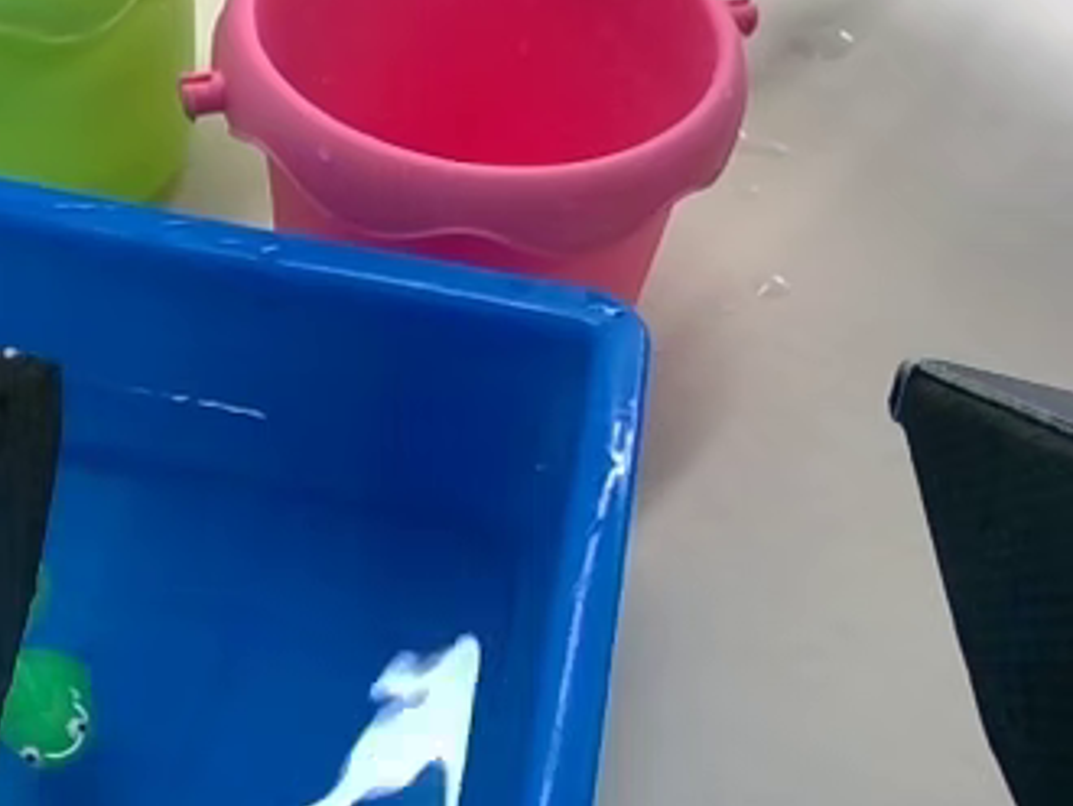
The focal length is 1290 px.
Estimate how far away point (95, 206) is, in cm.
23.5
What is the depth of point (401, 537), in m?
0.264
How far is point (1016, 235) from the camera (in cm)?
37.4
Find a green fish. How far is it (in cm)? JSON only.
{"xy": [43, 703], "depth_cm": 21.6}
